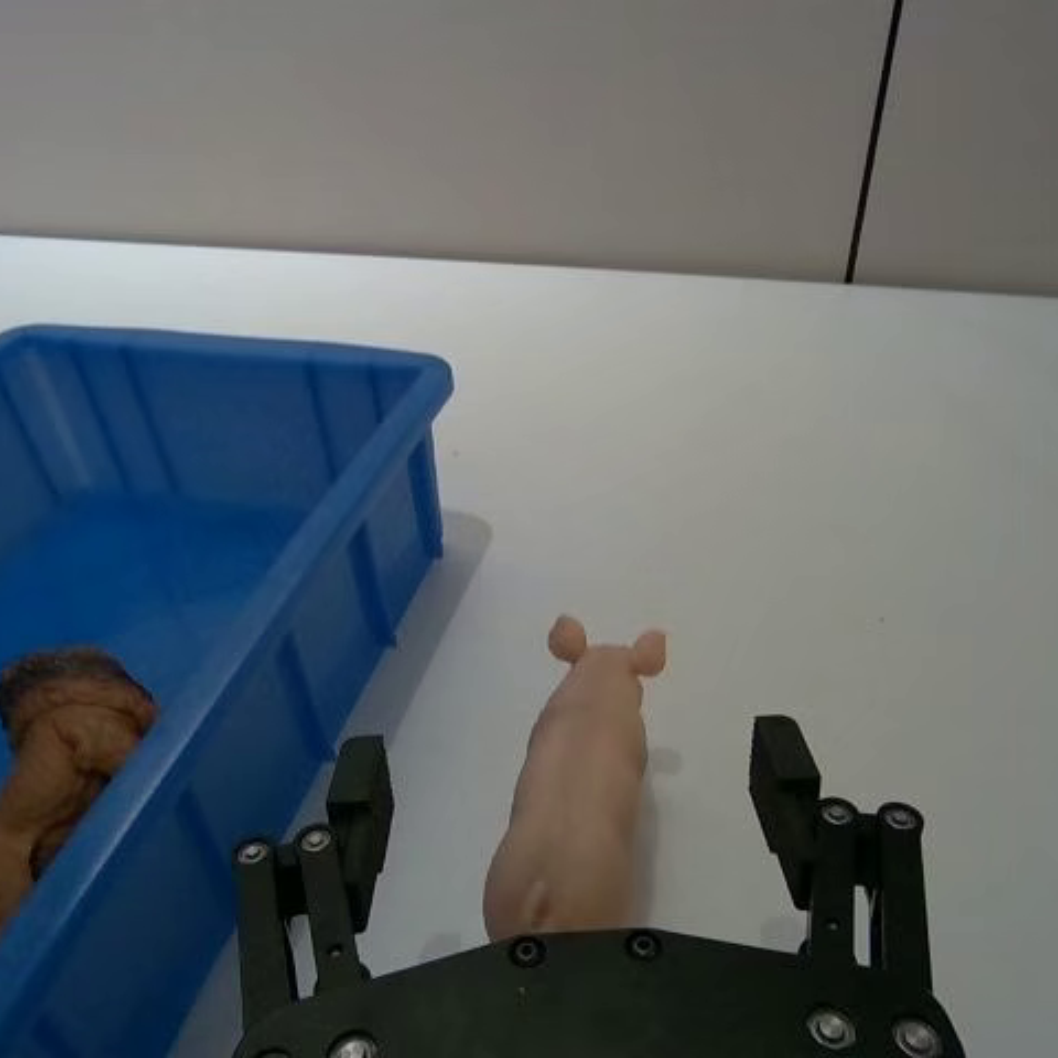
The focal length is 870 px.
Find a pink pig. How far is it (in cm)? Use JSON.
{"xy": [560, 869], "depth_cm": 16.8}
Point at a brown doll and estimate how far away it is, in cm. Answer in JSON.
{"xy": [71, 706], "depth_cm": 22.0}
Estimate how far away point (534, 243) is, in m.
0.552
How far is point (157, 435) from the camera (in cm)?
33.6
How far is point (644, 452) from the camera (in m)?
0.378
